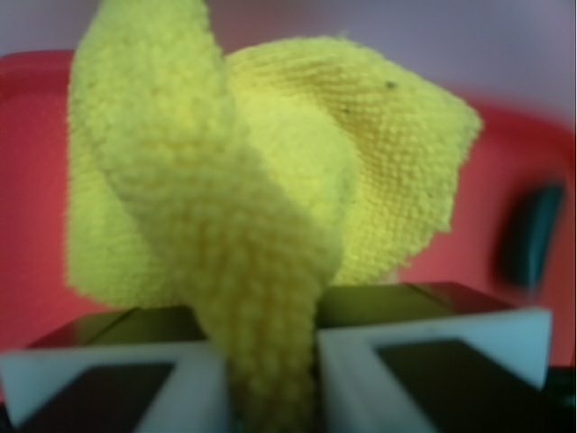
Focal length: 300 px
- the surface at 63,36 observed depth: 15.0 cm
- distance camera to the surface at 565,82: 16.6 cm
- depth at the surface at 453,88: 16.0 cm
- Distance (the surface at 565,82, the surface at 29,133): 32.6 cm
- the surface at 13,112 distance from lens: 15.2 cm
